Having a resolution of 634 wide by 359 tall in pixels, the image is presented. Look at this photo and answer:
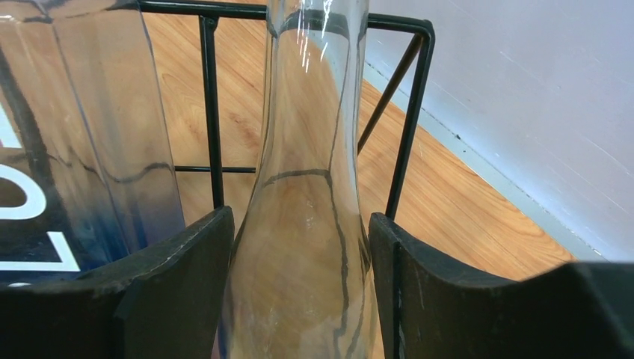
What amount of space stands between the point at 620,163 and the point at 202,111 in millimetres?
367

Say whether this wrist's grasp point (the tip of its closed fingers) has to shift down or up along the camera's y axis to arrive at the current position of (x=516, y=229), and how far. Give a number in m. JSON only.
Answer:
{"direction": "down", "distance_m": 0.035}

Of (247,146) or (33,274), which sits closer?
(33,274)

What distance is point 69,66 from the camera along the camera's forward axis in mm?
80

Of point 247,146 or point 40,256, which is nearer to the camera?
point 40,256

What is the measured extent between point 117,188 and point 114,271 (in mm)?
37

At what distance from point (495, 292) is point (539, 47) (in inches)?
10.13

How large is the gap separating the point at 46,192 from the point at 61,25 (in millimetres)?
46

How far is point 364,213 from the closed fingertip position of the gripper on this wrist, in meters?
0.172

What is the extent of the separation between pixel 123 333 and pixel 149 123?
7.8cm

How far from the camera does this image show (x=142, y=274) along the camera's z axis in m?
0.074

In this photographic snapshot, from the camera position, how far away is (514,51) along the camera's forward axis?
245 millimetres

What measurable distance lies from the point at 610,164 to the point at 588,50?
0.344 feet

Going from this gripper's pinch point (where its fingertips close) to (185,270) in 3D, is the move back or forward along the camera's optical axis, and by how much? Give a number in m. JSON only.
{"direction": "back", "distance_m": 0.057}

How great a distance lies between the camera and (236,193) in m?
0.306

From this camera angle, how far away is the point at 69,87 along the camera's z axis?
3.20 inches

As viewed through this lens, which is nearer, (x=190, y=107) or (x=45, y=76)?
(x=45, y=76)

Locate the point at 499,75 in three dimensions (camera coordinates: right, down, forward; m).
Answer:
(0.157, -0.086, 0.270)

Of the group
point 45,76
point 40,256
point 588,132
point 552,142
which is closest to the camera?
point 45,76

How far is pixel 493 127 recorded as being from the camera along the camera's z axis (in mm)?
316

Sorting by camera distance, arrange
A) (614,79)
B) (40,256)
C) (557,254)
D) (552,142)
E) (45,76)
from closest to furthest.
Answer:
(45,76) → (40,256) → (614,79) → (552,142) → (557,254)

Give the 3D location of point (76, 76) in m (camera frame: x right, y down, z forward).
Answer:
(-0.062, -0.026, 0.082)

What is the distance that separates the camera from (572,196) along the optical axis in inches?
12.13

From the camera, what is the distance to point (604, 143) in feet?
0.814

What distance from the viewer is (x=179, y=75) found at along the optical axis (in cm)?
33.4

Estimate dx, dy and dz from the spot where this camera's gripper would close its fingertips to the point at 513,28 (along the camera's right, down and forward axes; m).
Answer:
(0.153, -0.128, 0.084)

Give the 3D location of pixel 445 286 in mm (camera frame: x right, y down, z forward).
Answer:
(26, 21, 62)
